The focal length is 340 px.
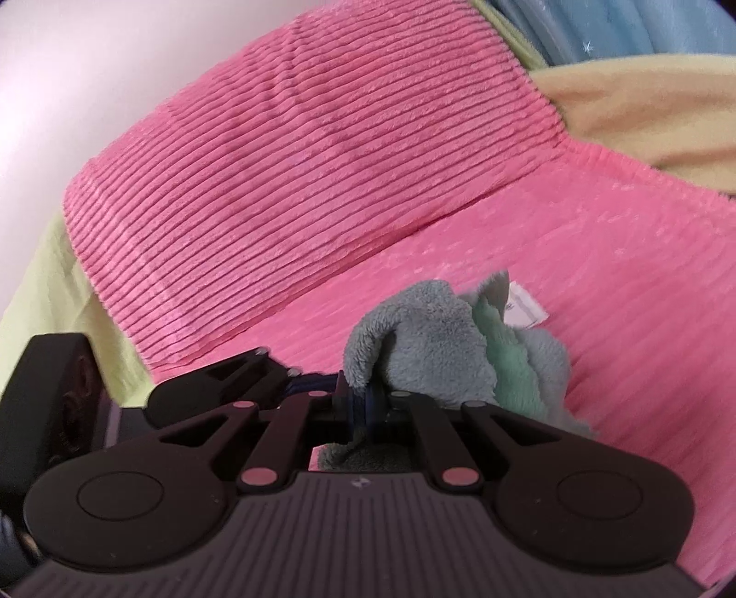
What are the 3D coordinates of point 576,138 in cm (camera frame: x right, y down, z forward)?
(35.0, -27.3, 44.8)

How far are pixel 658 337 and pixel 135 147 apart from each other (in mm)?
708

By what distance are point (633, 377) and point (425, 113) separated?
45.7 cm

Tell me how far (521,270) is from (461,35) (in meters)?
0.437

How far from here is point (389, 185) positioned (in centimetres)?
48.9

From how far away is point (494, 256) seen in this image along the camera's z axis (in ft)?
1.172

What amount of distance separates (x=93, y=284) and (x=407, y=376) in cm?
62.4

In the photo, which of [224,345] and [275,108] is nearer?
[275,108]

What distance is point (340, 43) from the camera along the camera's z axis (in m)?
0.447

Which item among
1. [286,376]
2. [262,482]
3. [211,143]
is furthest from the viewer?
[211,143]

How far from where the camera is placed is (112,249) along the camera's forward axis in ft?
1.552

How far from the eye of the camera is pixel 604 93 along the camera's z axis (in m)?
0.318

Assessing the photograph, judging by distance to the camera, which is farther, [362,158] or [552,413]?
[362,158]

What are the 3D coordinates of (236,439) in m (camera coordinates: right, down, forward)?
(-0.029, 0.031, 0.071)

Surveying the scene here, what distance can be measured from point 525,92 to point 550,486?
61.0 centimetres

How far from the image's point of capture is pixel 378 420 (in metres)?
0.094

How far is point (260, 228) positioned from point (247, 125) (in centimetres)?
16.5

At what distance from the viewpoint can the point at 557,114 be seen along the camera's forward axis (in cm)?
45.1

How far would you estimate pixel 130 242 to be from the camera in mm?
473

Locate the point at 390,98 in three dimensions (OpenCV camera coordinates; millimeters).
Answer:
(40, -311, 461)

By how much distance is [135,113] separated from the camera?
1.818 ft

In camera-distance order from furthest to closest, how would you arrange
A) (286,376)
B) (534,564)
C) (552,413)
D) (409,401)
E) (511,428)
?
(286,376), (552,413), (409,401), (511,428), (534,564)

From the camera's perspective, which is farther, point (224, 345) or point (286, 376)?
point (224, 345)
